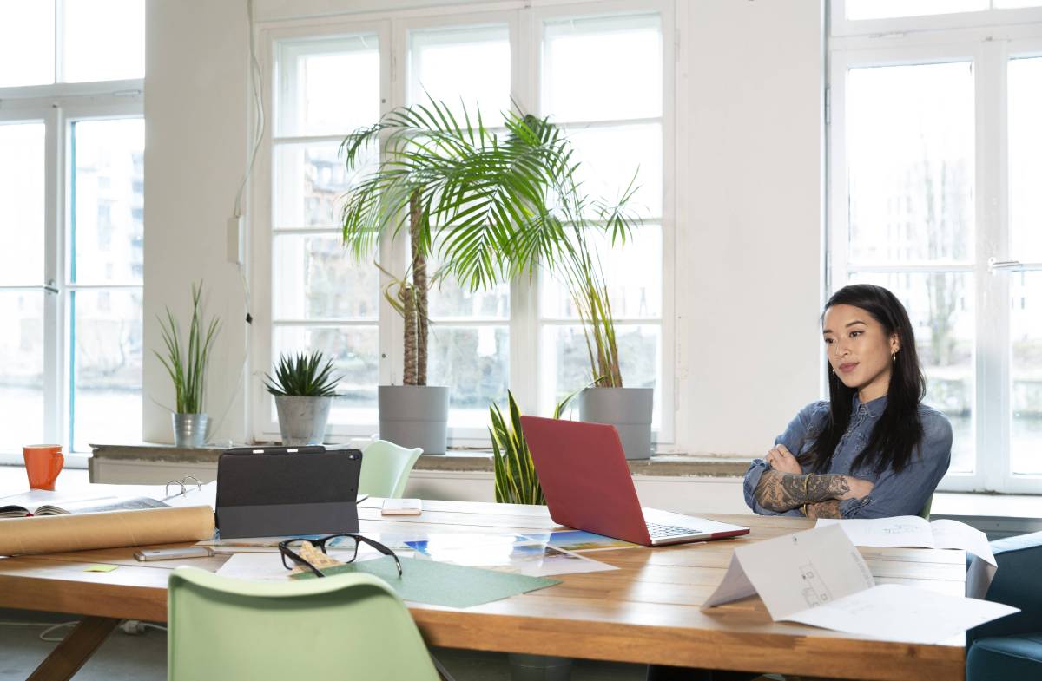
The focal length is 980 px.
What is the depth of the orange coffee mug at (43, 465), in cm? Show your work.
Edge pixels: (43, 444), (43, 490)
True span: about 12.2 cm
Span in the image = 490 - 444 = 46 px
Distance from the camera = focal length * true span / span in the image = 980 * 12.2 / 46 = 259.9 cm
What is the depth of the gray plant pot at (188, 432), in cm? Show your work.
Edge pixels: (172, 430), (208, 430)
True span: about 16.0 cm
Span in the image = 208 - 172 = 36 px
Distance from the camera = focal length * true span / span in the image = 980 * 16.0 / 36 = 435.6 cm
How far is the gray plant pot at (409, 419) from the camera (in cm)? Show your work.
Edge pixels: (378, 419), (448, 419)
True span: about 28.9 cm
Span in the image = 448 - 378 = 70 px
Distance from the camera = focal length * true span / span in the image = 980 * 28.9 / 70 = 404.6 cm
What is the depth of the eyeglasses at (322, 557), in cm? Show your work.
Edge pixels: (280, 555), (397, 555)
True span: about 20.6 cm
Span in the image = 397 - 280 = 117 px
Distance from the camera = focal length * true span / span in the image = 980 * 20.6 / 117 = 172.5 cm
